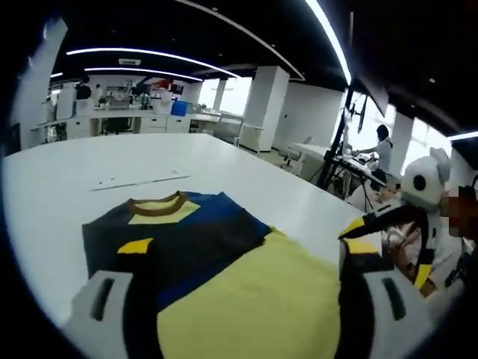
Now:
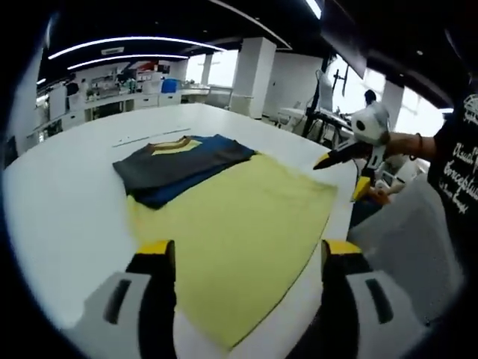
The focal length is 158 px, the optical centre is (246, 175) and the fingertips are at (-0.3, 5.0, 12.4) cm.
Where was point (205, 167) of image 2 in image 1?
[200, 263]
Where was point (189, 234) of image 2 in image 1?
out of view
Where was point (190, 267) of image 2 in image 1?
out of view
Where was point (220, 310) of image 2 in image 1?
out of view
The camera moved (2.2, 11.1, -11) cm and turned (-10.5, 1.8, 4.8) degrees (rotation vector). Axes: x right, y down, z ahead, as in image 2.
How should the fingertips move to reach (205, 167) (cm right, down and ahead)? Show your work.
In image 1: (200, 263)
Lens distortion: too large to triangulate
Depth ≈ 32.2 cm
Right of the camera = (x - centre x) * depth / focal length = (205 - 246) * 32.2 / 158 = -8.4 cm
Down from the camera = (y - centre y) * depth / focal length = (167 - 175) * 32.2 / 158 = -1.6 cm
Offset = (right, down, depth) - fingertips = (-8.4, -1.6, 32.2) - (-0.3, 5.0, 12.4) = (-8.1, -6.6, 19.8) cm
Between the fingers? no
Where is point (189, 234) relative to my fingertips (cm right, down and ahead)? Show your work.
In image 1: out of view, so can't triangulate
Depth ≈ 18.8 cm
Right of the camera ≈ -7.5 cm
Down from the camera ≈ 7.7 cm
Offset = (right, down, depth) - fingertips = (-7.5, 7.7, 18.8) - (-0.3, 5.0, 12.4) = (-7.2, 2.7, 6.4) cm
Between the fingers? no
